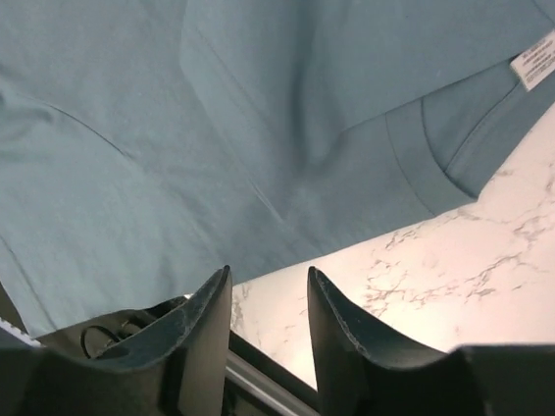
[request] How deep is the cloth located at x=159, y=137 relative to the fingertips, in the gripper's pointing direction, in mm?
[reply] Approximately 141 mm
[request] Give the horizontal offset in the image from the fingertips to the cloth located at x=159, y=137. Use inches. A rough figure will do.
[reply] Left by 3 in
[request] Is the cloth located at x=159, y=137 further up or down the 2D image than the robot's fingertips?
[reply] Up
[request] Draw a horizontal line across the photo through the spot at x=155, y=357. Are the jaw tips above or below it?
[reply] Above
